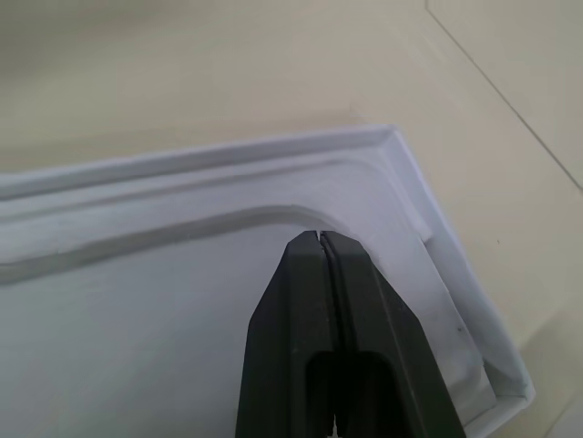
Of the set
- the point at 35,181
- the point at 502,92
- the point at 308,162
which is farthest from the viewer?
the point at 502,92

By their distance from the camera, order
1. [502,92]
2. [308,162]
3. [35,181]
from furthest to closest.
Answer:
[502,92], [308,162], [35,181]

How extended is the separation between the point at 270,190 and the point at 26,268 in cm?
6.5

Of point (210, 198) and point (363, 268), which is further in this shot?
point (210, 198)

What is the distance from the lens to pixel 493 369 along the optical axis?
0.338 feet

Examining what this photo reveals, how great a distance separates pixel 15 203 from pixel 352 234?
88 millimetres

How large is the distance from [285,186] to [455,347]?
0.227ft

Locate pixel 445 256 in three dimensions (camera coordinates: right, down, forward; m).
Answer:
(0.051, 0.012, 0.115)

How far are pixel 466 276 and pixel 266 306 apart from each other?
0.245ft

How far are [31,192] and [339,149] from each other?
94 mm

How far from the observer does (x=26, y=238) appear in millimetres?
83

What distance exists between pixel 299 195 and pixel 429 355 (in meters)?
0.065

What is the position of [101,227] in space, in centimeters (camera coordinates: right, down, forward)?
(-4.6, 0.2, 9.0)

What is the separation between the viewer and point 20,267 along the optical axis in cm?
8.1

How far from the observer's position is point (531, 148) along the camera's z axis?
8.10 inches

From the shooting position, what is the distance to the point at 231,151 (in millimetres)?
109

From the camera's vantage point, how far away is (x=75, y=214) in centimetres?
8.9

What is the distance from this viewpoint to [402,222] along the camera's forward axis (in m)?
0.118

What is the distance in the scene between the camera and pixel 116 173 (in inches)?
3.78

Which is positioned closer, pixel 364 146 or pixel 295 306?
pixel 295 306

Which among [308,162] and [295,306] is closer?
[295,306]

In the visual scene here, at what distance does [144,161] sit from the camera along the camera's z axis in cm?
9.8

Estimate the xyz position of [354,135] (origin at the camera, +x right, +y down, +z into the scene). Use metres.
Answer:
(0.025, -0.030, 0.132)
